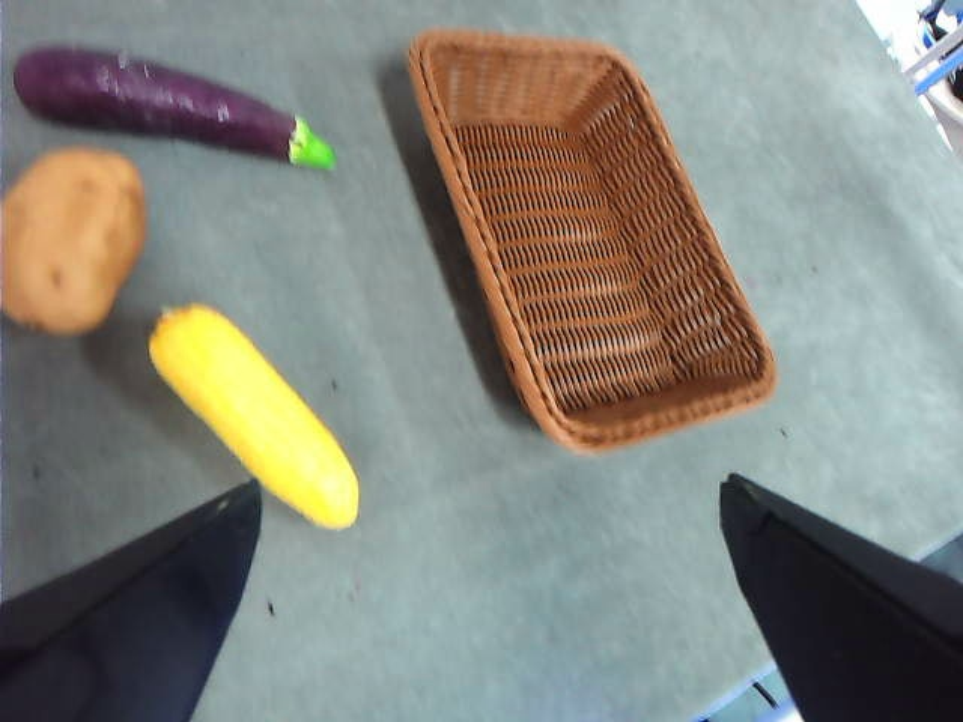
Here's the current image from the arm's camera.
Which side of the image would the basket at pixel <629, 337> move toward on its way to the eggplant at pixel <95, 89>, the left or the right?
Left
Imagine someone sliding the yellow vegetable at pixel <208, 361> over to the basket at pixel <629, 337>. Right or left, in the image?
Right
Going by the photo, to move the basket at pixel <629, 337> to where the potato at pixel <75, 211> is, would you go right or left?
Left
